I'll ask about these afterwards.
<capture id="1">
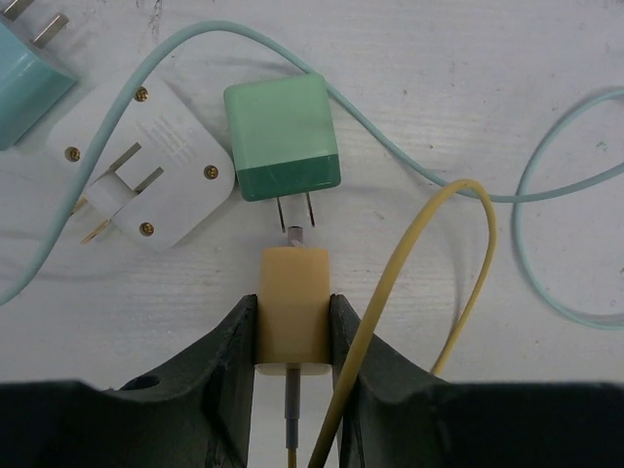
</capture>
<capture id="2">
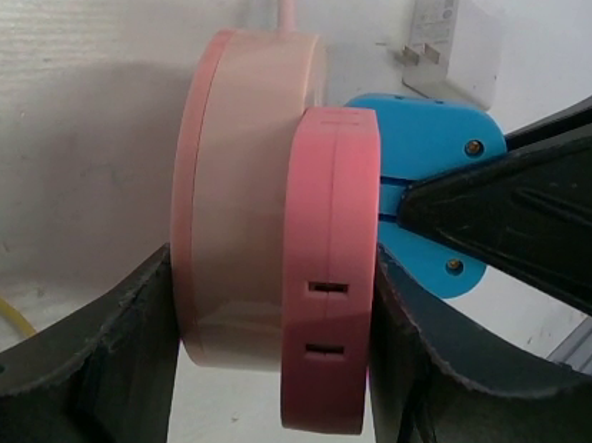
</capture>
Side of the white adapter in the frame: right.
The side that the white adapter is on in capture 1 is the left.
